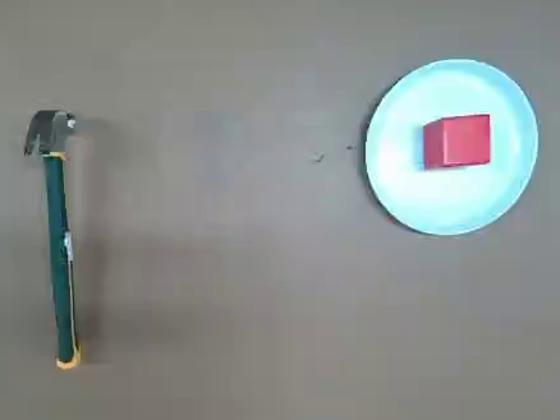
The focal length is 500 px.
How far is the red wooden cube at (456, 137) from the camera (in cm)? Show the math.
Physical span ≈ 4.9 cm
Edge pixels: (455, 117), (458, 166)
Span in the image = √((458 - 455)² + (166 - 117)²) = 49 px
Depth = focal length · physical span / span in the image = 500 · 4.9 / 49 = 50.0 cm
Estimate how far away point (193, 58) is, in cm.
53.0
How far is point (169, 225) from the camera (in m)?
0.560
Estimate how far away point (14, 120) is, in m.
0.543
